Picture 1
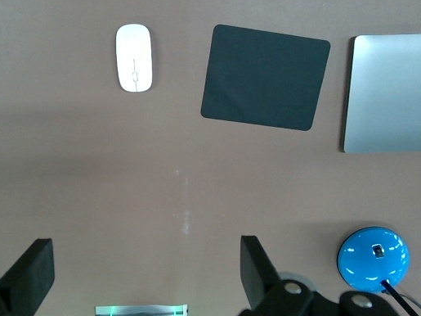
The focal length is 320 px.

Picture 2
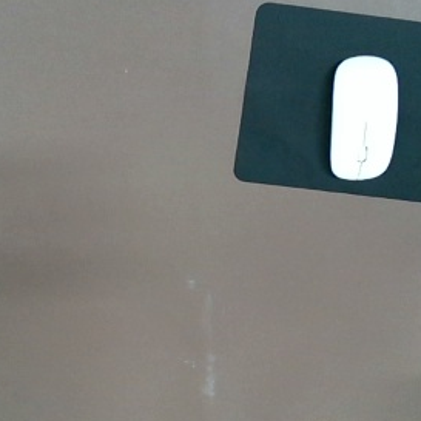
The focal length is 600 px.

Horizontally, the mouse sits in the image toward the right.
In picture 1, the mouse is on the left.
